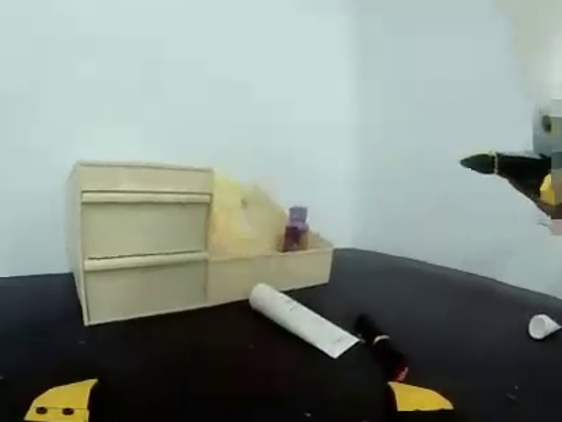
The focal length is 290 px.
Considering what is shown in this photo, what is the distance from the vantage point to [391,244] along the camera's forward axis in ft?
2.514

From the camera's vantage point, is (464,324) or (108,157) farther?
(108,157)

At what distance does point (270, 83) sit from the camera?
59.8 cm

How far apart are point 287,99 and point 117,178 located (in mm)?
495

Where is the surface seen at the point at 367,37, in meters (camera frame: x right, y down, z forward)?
(0.290, -0.551, 0.779)

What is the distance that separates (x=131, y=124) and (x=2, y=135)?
0.693ft

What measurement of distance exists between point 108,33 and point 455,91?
76.7 centimetres

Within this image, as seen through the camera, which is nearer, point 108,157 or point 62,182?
point 62,182

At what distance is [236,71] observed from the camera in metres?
0.536

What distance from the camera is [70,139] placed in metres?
0.341

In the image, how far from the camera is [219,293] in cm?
30.4

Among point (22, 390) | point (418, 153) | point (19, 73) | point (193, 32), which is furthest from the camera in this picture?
point (418, 153)

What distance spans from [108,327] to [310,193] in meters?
0.565

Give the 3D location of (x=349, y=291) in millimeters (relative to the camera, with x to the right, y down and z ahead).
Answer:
(100, 111, 399)

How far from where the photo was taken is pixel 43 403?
0.187ft

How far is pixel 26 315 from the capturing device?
19.1 cm

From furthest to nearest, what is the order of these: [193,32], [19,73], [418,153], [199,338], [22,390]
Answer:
[418,153] > [193,32] > [19,73] > [199,338] > [22,390]

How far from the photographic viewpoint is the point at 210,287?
295 millimetres

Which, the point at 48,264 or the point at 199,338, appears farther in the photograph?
the point at 48,264

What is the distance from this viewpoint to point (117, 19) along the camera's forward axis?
0.362 meters

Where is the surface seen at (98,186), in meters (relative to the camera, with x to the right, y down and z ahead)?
(-0.150, -0.025, 0.209)

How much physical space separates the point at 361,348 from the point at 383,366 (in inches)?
1.33

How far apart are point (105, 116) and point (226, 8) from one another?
13.81 inches
